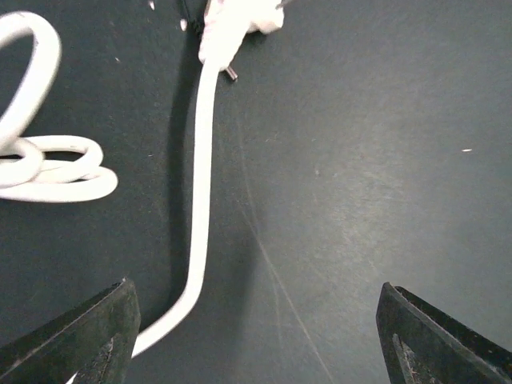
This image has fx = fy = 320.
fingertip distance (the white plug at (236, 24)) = 12 centimetres
